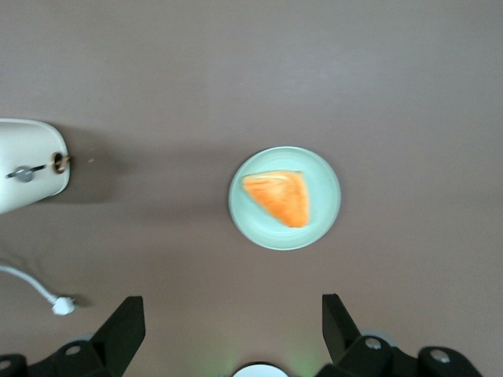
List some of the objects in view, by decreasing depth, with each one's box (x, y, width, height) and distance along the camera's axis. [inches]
- light green plate: [229, 146, 112, 105], 22.0 in
- orange bread slice: [242, 170, 67, 58], 20.8 in
- white round object: [0, 119, 70, 95], 18.1 in

